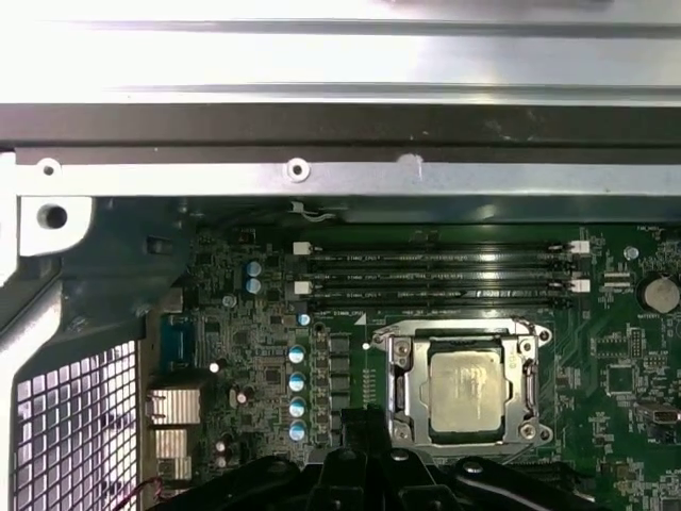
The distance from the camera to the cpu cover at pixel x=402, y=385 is 22.8 cm.
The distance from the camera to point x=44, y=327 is 9.8 cm.
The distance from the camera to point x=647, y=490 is 23.8 cm.
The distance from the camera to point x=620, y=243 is 23.9 cm.
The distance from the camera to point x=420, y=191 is 8.6 cm.
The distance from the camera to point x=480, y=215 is 21.4 cm.
